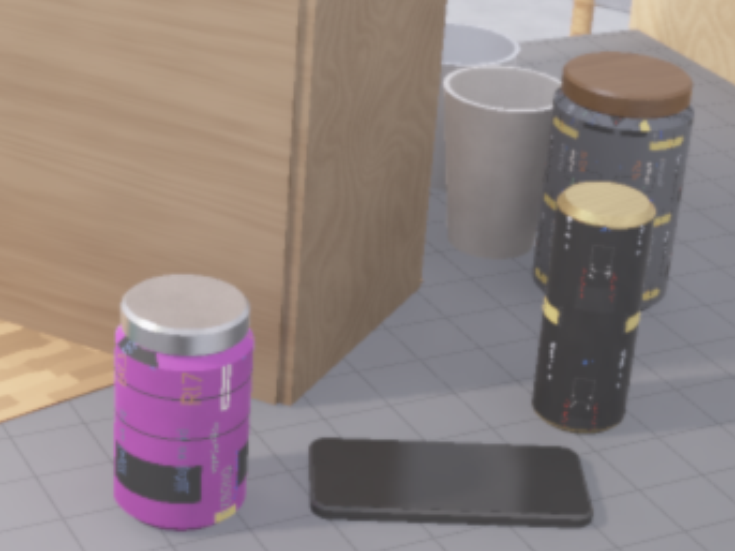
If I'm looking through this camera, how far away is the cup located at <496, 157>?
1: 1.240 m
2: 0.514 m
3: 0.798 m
1
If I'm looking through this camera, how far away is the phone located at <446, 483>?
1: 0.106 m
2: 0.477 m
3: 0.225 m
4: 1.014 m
4
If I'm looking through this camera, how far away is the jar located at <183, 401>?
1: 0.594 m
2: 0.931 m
2
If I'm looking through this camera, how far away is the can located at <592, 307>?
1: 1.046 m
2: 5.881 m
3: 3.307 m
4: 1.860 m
1
